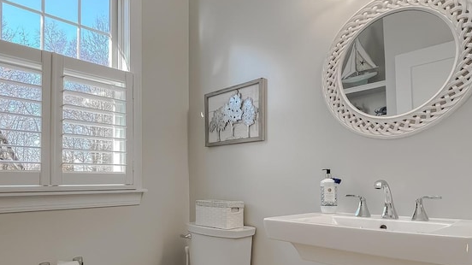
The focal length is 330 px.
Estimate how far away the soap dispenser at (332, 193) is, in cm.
142.7
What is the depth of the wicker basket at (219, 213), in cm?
182.6
